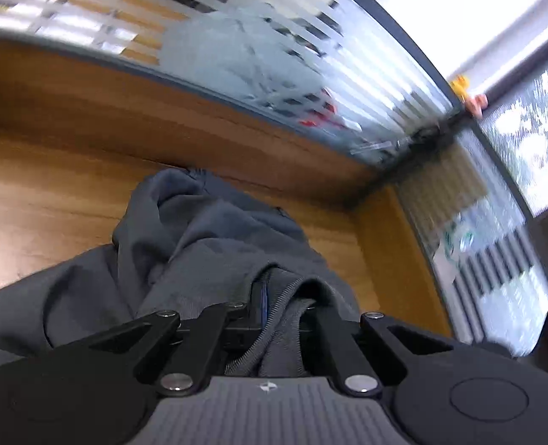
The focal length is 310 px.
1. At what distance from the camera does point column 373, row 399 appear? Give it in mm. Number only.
55
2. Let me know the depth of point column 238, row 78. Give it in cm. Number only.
36.5
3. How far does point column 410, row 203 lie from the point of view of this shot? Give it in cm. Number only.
59.7
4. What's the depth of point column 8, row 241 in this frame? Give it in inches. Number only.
9.7
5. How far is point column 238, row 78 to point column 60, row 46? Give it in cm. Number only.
22.5
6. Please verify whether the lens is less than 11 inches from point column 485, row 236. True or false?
false
